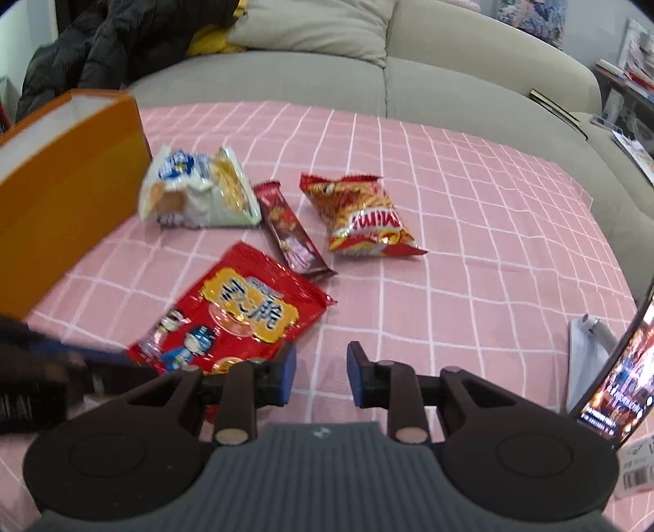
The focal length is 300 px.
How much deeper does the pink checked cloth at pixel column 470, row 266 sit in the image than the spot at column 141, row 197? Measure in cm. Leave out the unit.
3.2
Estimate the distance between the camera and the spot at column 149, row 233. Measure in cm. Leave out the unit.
24.3
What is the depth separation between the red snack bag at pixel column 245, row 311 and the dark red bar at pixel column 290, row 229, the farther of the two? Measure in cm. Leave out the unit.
5.6
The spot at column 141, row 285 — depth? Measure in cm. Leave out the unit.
21.0
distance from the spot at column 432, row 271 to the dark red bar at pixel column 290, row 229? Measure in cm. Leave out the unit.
11.9
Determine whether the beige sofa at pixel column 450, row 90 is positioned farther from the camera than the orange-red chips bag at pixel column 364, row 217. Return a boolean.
true
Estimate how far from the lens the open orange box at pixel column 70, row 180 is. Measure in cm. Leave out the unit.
17.7
